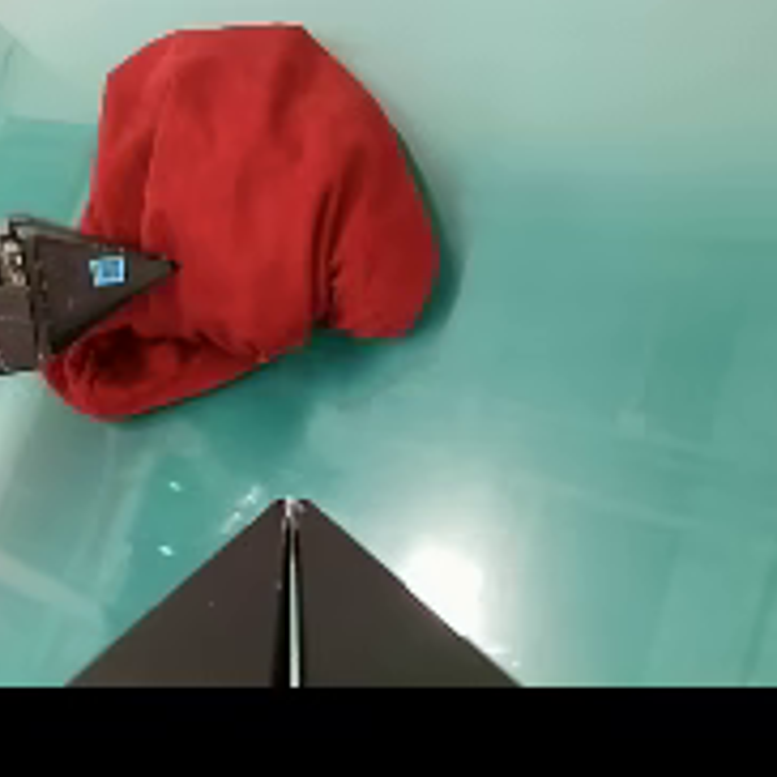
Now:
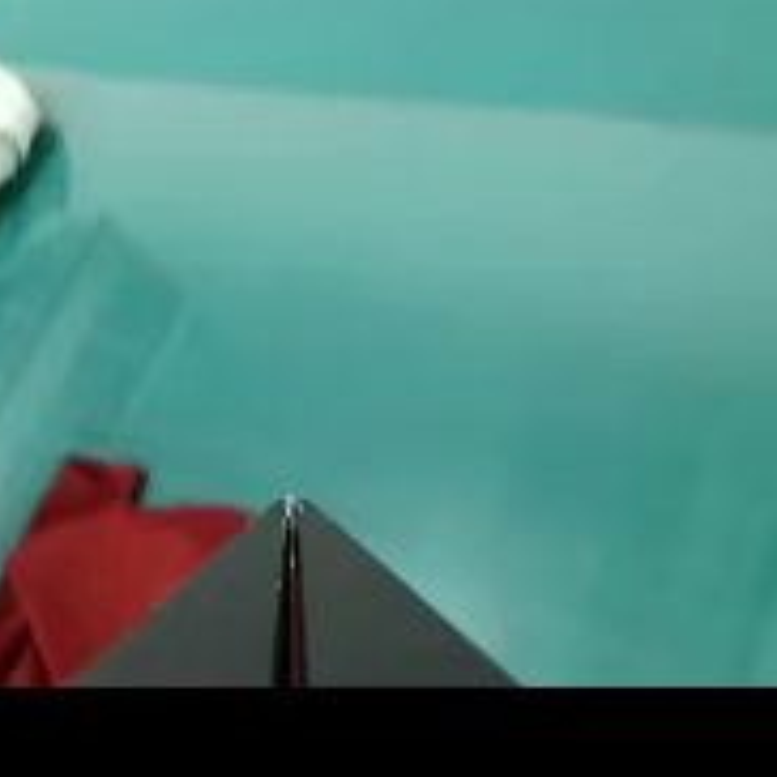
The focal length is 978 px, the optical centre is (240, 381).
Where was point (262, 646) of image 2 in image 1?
on the gripper
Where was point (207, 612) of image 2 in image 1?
on the gripper
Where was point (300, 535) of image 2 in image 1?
on the gripper
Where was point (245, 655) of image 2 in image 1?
on the gripper
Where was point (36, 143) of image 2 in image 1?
out of view
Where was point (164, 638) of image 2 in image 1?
on the gripper
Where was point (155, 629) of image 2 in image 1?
on the gripper
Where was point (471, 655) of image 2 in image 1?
on the gripper
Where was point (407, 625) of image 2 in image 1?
on the gripper
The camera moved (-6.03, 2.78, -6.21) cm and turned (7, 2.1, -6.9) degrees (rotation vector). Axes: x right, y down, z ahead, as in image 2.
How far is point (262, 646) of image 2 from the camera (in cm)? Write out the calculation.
Match in image 1: it moves with the camera, so can't triangulate
Depth ≈ 12.3 cm
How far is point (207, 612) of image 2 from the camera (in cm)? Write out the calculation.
Match in image 1: it moves with the camera, so can't triangulate
Depth ≈ 12.2 cm
